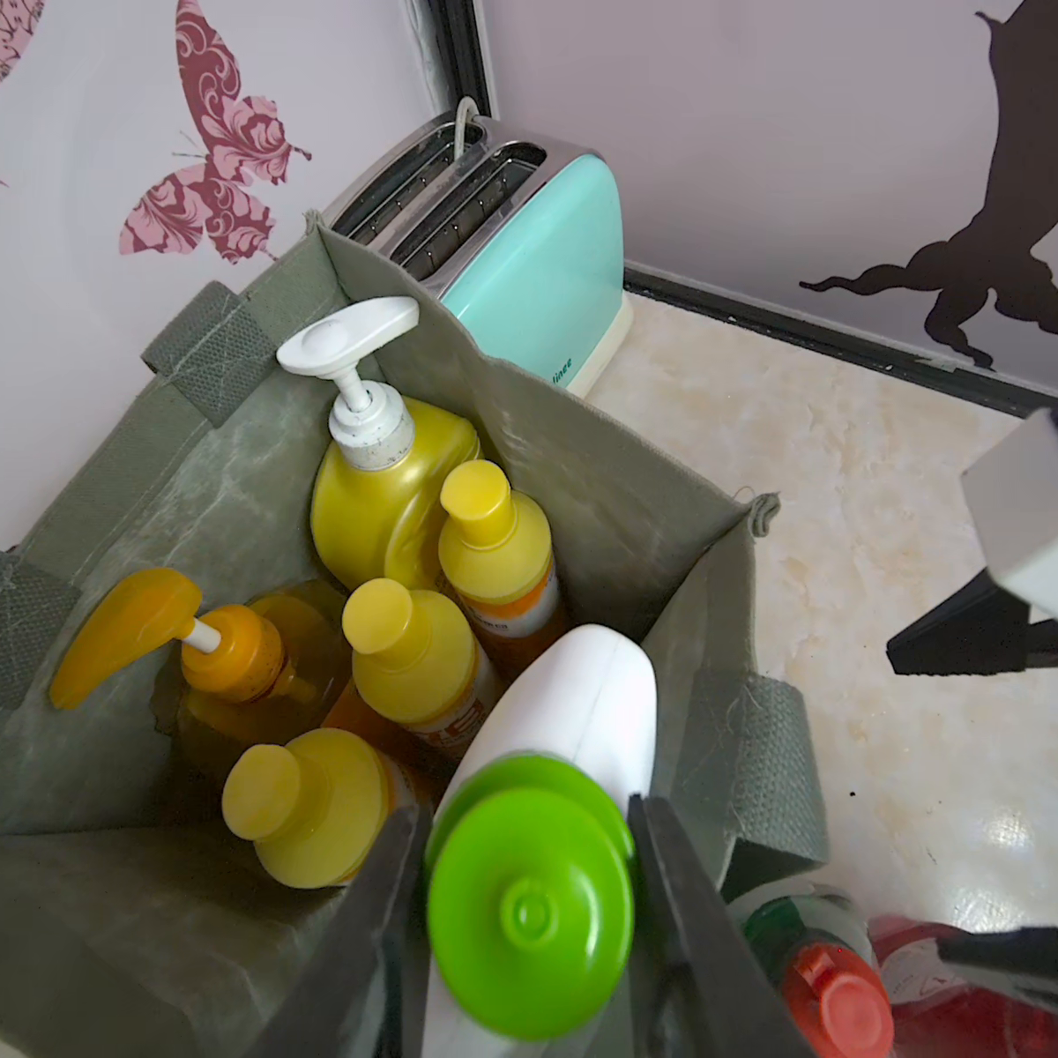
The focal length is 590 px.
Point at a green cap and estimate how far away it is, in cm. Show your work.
Pixel: (532, 901)
Opposite edges: (428, 898), (632, 898)
Size in pixels = 632 - 428 = 204 px
Real size: about 2.4 cm
Depth = focal length * real size / size in pixels = 590 * 2.4 / 204 = 6.9 cm
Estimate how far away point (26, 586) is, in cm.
19.2
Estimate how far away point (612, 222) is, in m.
0.482
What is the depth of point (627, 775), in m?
0.106
